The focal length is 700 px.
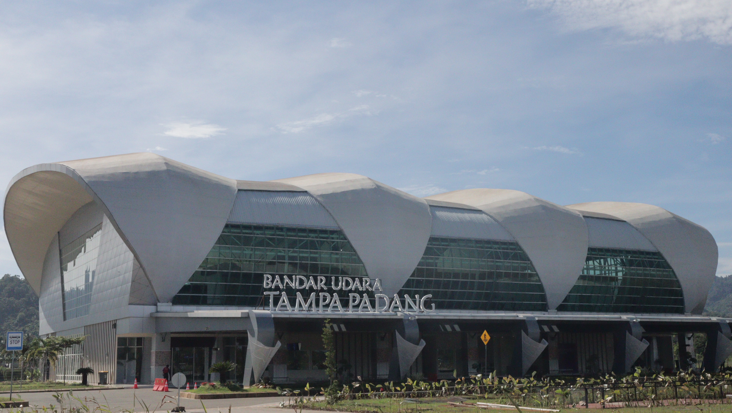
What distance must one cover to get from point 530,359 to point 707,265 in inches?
1415

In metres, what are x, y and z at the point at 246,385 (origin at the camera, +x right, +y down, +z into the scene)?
(-7.73, 11.56, 44.97)

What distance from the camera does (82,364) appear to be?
2429 inches

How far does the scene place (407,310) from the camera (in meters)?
53.9

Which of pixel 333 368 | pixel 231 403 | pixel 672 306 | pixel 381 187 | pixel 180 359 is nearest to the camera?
pixel 231 403

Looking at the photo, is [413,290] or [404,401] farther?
[413,290]

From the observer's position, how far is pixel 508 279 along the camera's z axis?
67.3 meters

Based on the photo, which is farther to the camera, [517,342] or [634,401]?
[517,342]

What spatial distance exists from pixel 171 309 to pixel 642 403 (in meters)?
35.3

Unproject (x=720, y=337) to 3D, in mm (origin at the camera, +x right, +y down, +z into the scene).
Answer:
(32469, 12056, 63844)

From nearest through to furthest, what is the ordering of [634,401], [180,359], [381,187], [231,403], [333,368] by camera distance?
[634,401] < [231,403] < [333,368] < [180,359] < [381,187]

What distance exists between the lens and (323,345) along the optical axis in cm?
5566

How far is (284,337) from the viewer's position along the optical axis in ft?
188

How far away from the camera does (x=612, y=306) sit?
72.9m

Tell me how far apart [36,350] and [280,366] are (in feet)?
68.2

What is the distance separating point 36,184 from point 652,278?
204 ft

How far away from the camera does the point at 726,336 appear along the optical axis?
64.4 meters

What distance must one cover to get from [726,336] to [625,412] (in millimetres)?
47176

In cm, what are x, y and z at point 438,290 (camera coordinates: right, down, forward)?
(667, 778, 6412)

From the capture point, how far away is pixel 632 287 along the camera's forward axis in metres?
74.2

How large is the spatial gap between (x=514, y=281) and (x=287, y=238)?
23433 mm

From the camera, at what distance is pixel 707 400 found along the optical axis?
2920cm

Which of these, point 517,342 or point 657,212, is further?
point 657,212
